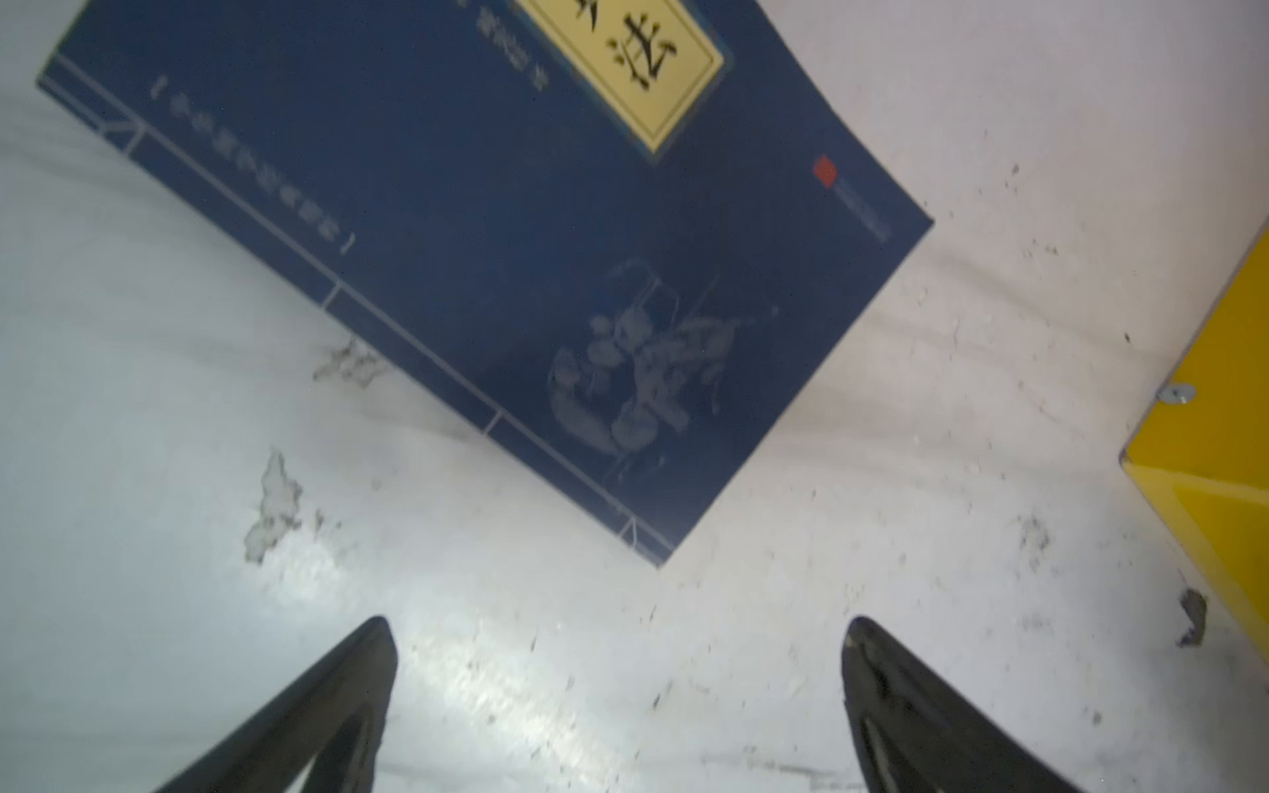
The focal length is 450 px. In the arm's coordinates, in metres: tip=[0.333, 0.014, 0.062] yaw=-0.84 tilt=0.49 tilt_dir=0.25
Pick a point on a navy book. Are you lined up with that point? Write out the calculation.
Navy book: at (575, 196)
Going straight down, the gripper lands at: (582, 557)
Error right in the image ≈ -0.005 m
Error up in the image ≈ 0.098 m
Image right, in the arm's axes = (cos(yaw), sin(yaw)) = (cos(-0.84), sin(-0.84)) = (0.667, -0.745)
Image up, in the arm's axes = (-sin(yaw), cos(yaw)) = (0.745, 0.667)
Move = error right · image right + error up · image up = -0.005 · (0.667, -0.745) + 0.098 · (0.745, 0.667) = (0.070, 0.069) m
New position = tip + move = (0.333, 0.014) + (0.070, 0.069) = (0.403, 0.083) m
Length of the move = √(0.070² + 0.069²) = 0.098 m
Lined up (within 0.02 m)? 0.098 ≥ 0.02, so no
